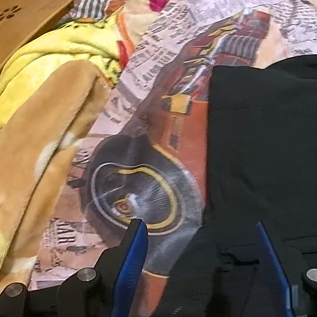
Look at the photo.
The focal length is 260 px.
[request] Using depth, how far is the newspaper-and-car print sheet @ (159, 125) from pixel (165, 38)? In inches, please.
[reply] Roughly 7.0in.
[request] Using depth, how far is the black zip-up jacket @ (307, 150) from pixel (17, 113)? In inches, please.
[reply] Roughly 11.6in.
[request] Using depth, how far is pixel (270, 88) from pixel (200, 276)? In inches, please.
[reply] Roughly 8.4in.
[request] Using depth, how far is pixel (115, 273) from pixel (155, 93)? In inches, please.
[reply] Roughly 10.8in.
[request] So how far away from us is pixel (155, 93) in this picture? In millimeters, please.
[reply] Approximately 326mm.
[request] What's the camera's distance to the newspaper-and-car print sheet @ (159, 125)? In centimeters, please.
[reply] The camera is 28.5cm from the newspaper-and-car print sheet @ (159, 125).
